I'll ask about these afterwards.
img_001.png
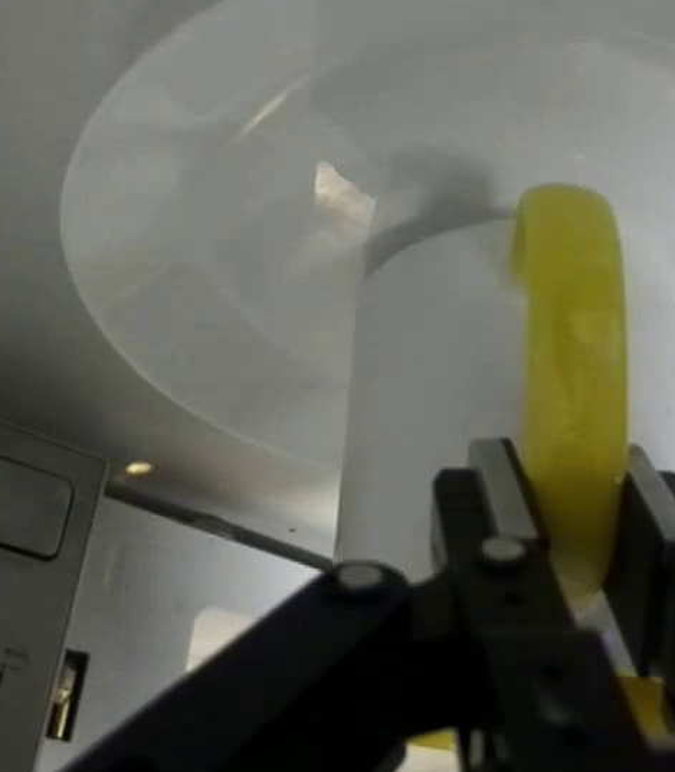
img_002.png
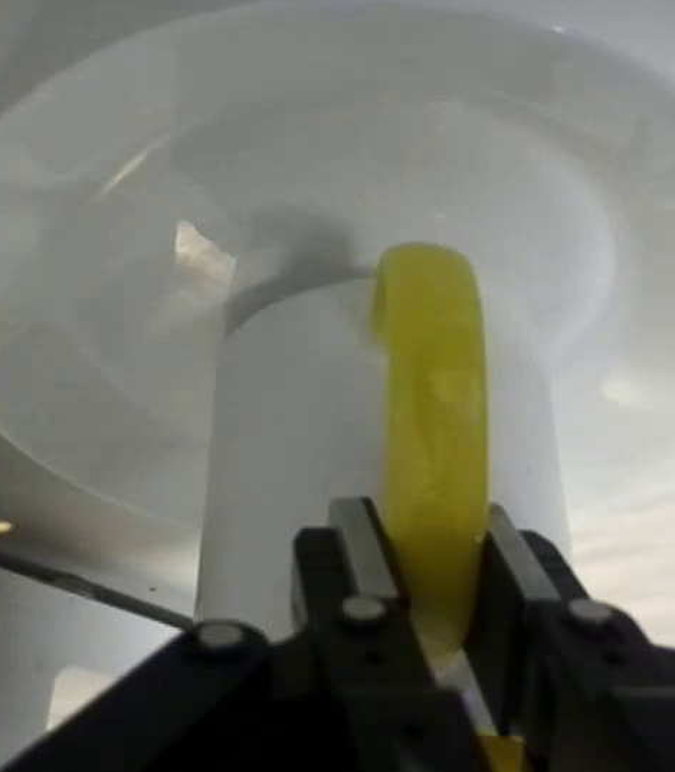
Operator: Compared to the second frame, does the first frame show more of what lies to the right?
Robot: no
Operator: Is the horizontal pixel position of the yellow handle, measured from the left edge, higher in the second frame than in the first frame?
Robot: no
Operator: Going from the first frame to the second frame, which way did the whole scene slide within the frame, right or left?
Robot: left
